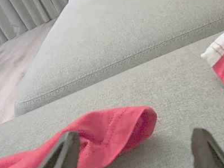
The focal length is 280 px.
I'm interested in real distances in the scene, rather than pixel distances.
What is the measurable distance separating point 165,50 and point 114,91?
0.238 m

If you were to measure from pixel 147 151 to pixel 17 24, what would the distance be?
378.2 cm

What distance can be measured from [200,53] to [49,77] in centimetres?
35.3

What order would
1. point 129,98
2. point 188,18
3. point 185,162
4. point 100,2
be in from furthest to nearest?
point 100,2, point 188,18, point 129,98, point 185,162

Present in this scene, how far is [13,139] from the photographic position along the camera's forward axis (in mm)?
332

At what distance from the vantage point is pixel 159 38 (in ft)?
1.744

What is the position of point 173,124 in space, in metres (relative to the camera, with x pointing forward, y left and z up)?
(0.216, -0.049, -0.033)

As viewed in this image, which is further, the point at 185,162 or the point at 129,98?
the point at 129,98

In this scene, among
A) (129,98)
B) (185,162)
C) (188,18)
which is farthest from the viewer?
(188,18)

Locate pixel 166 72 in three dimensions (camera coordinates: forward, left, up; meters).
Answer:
(0.308, -0.061, 0.012)

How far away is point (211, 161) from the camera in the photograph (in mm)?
83

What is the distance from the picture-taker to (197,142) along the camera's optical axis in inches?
3.69

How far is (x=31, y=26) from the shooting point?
3703 mm

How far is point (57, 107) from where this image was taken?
14.42 inches

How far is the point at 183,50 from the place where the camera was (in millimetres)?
369

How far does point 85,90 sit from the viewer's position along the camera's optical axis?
384mm

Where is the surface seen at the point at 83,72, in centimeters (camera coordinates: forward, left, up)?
(55.8, 5.5, 2.2)

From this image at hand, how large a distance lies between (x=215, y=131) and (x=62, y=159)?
13.5 cm

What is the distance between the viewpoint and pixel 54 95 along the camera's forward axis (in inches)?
22.07

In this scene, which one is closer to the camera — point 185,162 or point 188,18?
point 185,162

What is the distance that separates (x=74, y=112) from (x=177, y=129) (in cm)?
14.4

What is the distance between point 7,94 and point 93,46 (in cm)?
138.6
